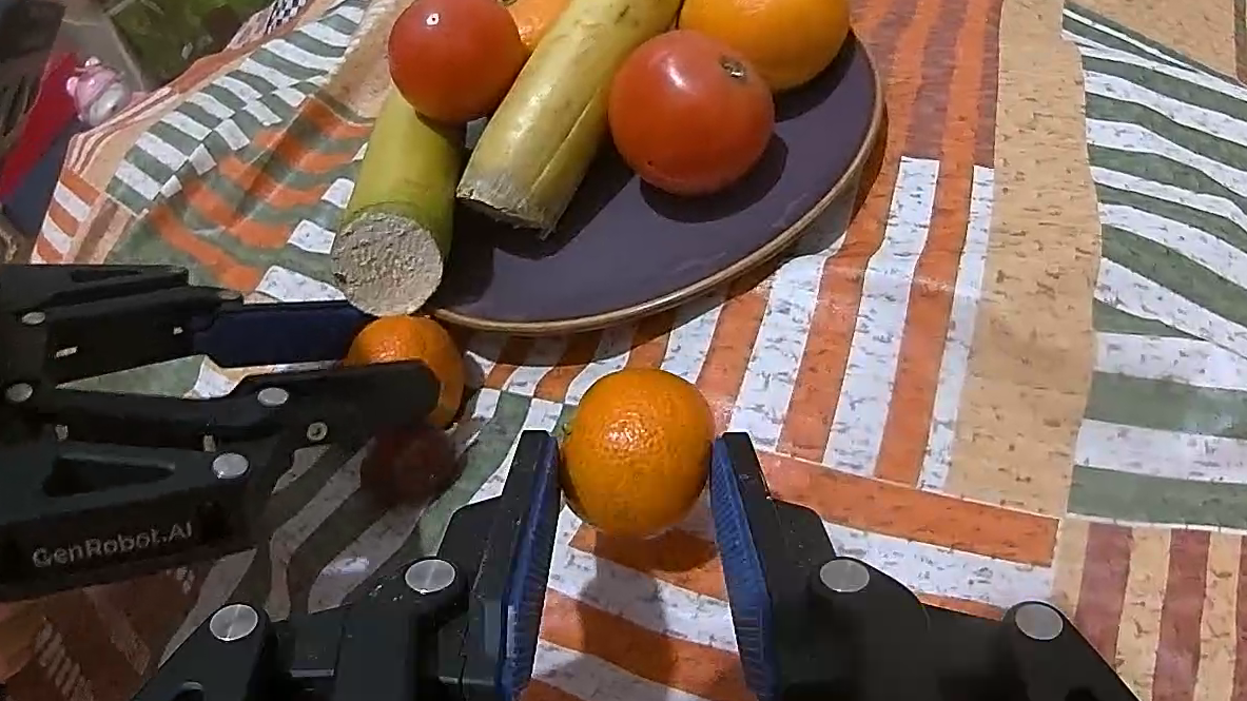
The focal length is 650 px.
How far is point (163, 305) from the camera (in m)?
0.146
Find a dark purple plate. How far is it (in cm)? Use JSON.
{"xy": [669, 252], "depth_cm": 19.1}
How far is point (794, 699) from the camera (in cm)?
6.4
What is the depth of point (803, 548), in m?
0.085
